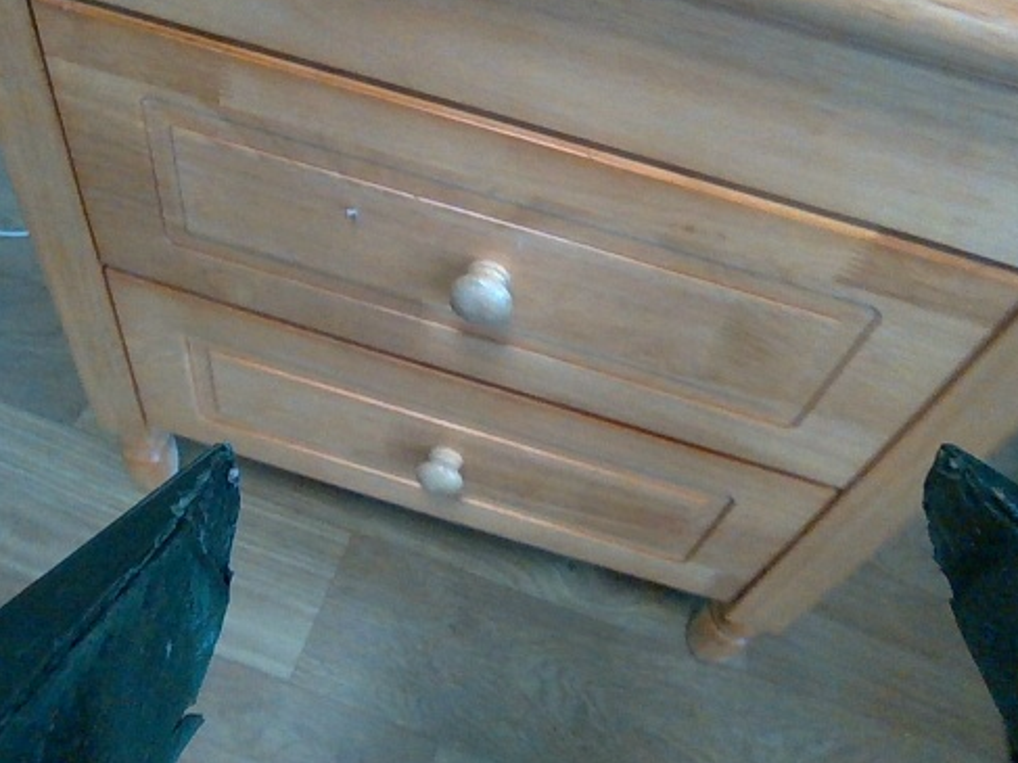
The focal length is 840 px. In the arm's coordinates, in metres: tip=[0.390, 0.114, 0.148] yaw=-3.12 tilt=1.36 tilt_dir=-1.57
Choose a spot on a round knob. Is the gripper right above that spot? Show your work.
Round knob: pixel (481, 295)
Going straight down, the gripper lands: below the picture
Error right in the picture ≈ 0.004 m
Error up in the picture ≈ 0.179 m
Picture right, in the arm's axes = (cos(yaw), sin(yaw)) = (cos(-3.12), sin(-3.12)) = (-1.000, -0.022)
Picture up, in the arm's axes = (-sin(yaw), cos(yaw)) = (0.022, -1.000)
Move = error right × picture right + error up × picture up = 0.004 × (-1.000, -0.022) + 0.179 × (0.022, -1.000) = (0.000, -0.179) m
Goal = tip + move = (0.390, 0.114) + (0.000, -0.179) = (0.390, -0.065) m
Length of the move = √(0.000² + (-0.179)²) = 0.179 m
Lined up (within 0.02 m)? 0.179 ≥ 0.02, so no
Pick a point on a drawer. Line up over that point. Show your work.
Drawer: pixel (341, 414)
Going straight down, the gripper lands: below the picture
Error right in the picture ≈ -0.055 m
Error up in the picture ≈ 0.226 m
Picture right, in the arm's axes = (cos(yaw), sin(yaw)) = (cos(-3.12), sin(-3.12)) = (-1.000, -0.022)
Picture up, in the arm's axes = (-sin(yaw), cos(yaw)) = (0.022, -1.000)
Move = error right × picture right + error up × picture up = -0.055 × (-1.000, -0.022) + 0.226 × (0.022, -1.000) = (0.060, -0.225) m
Goal = tip + move = (0.390, 0.114) + (0.060, -0.225) = (0.450, -0.111) m
Length of the move = √(0.060² + (-0.225)²) = 0.233 m
Lined up before moving (within 0.02 m)? 0.233 ≥ 0.02, so no
